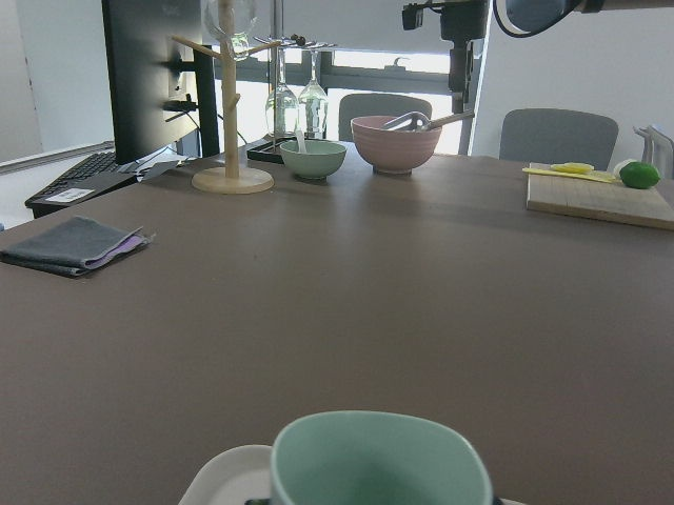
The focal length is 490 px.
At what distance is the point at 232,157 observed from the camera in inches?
35.37

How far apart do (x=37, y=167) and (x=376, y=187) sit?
0.984m

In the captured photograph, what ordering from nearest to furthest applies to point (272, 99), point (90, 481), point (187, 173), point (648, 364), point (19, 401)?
point (90, 481) → point (19, 401) → point (648, 364) → point (187, 173) → point (272, 99)

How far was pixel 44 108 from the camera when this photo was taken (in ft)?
7.016

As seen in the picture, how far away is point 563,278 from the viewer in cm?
60.6

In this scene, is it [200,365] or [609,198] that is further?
[609,198]

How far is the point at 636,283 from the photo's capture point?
0.600 m

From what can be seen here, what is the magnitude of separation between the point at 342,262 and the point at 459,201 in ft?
1.159

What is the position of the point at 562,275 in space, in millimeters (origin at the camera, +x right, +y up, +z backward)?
(282, -25, -613)

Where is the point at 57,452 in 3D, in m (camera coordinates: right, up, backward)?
(-0.184, -0.130, -0.321)

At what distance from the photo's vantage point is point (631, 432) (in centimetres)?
36.3

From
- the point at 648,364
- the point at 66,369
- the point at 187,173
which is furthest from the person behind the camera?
the point at 187,173

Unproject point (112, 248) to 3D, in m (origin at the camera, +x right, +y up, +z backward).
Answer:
(-0.274, 0.008, -0.596)

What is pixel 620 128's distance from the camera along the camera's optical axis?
78.73 inches

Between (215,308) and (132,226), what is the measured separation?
274 millimetres

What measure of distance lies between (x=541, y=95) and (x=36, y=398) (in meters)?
2.172

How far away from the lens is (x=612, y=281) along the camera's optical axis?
603 millimetres

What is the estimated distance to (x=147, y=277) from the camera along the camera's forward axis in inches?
21.88

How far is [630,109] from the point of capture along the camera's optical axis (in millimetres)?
1961

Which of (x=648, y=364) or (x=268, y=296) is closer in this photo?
(x=648, y=364)

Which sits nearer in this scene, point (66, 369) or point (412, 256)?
point (66, 369)

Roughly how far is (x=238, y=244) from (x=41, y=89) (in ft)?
6.498

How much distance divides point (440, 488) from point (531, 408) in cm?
25.7
